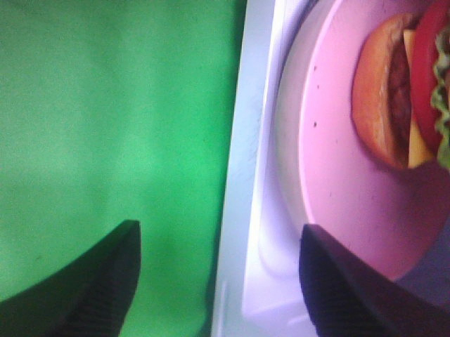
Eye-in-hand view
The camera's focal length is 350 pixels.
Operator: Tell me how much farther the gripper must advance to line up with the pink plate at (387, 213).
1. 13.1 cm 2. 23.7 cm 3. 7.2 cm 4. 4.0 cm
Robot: 1. 13.1 cm
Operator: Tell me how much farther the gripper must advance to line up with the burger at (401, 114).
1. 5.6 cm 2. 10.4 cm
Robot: 2. 10.4 cm
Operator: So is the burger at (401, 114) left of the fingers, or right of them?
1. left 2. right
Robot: 2. right
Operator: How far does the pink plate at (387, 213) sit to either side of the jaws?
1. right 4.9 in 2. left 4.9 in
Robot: 1. right 4.9 in
